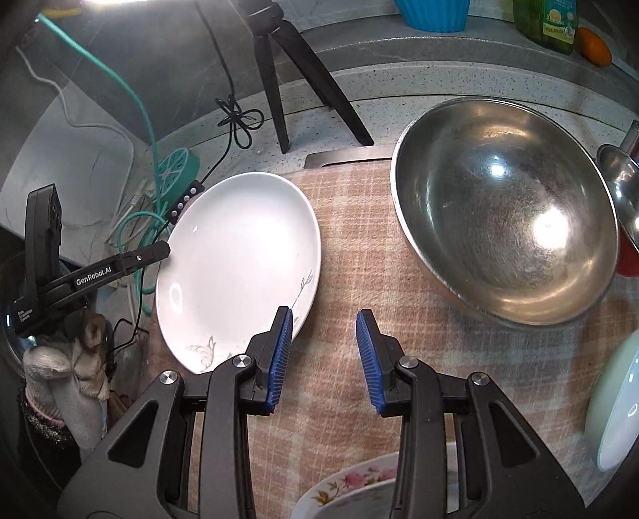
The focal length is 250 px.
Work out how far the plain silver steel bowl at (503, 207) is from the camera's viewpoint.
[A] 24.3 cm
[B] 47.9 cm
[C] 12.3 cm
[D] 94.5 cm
C
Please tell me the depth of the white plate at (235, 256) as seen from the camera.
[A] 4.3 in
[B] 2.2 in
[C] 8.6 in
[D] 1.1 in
C
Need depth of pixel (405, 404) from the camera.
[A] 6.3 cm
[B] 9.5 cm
A
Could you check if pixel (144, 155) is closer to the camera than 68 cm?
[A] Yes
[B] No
A
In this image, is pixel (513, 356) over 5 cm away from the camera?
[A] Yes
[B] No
A
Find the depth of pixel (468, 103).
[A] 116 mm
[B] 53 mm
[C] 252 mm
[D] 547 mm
A
